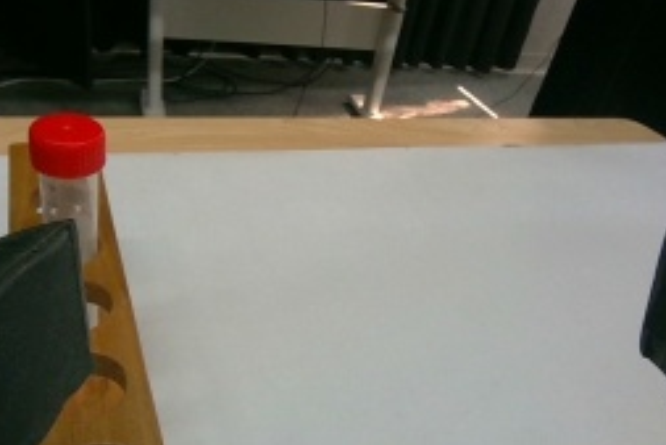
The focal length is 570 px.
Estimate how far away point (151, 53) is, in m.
1.645
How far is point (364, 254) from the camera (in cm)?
36.3
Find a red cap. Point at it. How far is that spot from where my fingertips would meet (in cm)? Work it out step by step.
Where the fingertips would meet: pixel (359, 260), depth ≈ 11.4 cm
Red cap: pixel (64, 135), depth ≈ 16.1 cm
Ahead = object depth − fingertip depth = 16.1 − 11.4 = 4.7 cm
Right of the fingertips ≈ -7.9 cm
Down from the fingertips ≈ -3.2 cm
Total distance = √(ahead² + right² + down²) = √(4.7² + (-7.9)² + (-3.2)²) = 9.7 cm
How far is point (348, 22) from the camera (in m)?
1.818
